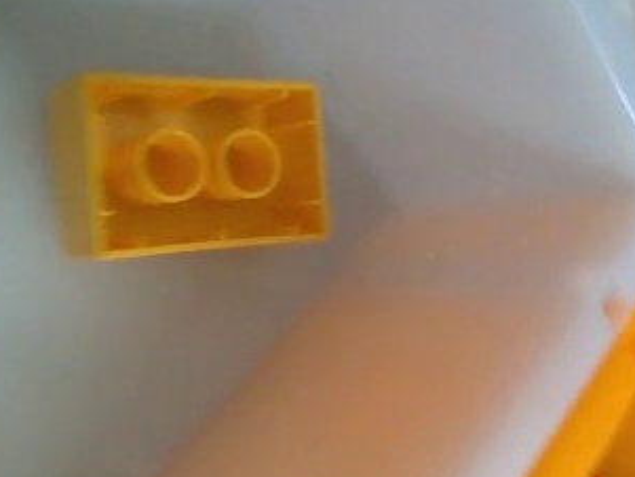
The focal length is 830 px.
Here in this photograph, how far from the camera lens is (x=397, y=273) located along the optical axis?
178mm

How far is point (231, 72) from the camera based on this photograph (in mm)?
184

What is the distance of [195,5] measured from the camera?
0.181 meters

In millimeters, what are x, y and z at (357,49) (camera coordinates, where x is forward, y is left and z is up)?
(176, -9, 40)

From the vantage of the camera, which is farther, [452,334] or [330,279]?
[330,279]

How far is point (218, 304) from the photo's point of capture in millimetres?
181

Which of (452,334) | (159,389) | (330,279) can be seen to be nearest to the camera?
(452,334)

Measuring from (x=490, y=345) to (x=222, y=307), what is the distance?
65mm

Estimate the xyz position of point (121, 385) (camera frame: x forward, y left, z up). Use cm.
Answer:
(17.0, 3.9, -3.0)

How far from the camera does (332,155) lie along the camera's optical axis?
196 millimetres

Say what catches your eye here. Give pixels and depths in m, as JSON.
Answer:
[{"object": "white bin", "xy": [431, 456], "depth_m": 0.127}]

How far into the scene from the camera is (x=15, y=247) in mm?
159

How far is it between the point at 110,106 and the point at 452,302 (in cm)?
7.2

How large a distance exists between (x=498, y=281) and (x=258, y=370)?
0.197ft

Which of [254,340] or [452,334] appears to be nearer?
[452,334]

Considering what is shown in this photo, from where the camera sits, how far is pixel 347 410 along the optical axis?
0.150 metres

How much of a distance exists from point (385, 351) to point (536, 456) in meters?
0.041

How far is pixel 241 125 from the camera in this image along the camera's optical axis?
16.3 centimetres
